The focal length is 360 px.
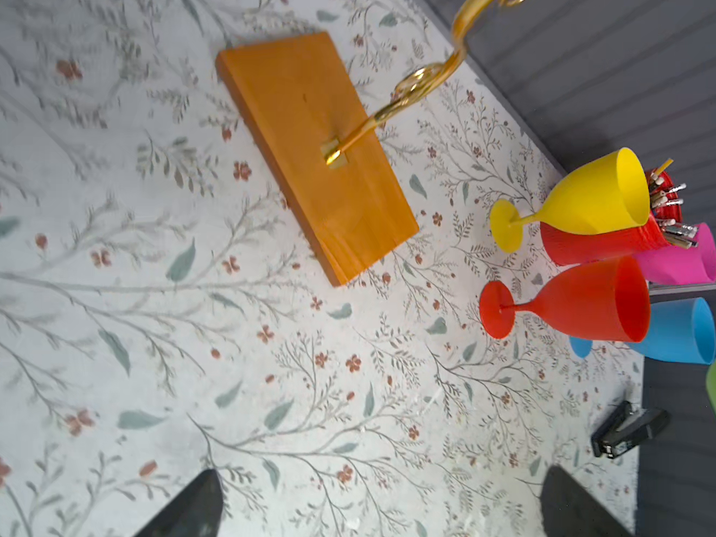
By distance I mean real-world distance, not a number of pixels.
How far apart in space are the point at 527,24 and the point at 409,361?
1.506ft

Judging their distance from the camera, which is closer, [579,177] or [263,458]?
[263,458]

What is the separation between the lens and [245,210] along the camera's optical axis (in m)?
0.332

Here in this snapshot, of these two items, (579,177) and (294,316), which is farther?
(579,177)

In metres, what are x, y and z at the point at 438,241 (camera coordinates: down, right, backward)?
(-0.030, 0.100, -0.448)

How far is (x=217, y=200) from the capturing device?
320 millimetres

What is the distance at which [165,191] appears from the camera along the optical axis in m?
0.300

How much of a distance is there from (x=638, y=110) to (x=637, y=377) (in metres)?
0.470

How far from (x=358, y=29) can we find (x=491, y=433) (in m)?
0.485

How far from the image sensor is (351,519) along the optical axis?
1.111 feet

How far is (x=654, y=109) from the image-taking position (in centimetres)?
52.4

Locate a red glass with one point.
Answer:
[587,303]

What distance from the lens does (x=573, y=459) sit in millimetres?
539

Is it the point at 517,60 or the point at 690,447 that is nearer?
the point at 517,60

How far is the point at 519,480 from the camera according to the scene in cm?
46.8

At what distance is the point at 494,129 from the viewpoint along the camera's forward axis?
1.781 ft

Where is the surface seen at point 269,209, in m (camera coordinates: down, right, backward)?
(-0.051, -0.081, -0.345)

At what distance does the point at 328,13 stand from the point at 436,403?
16.70 inches
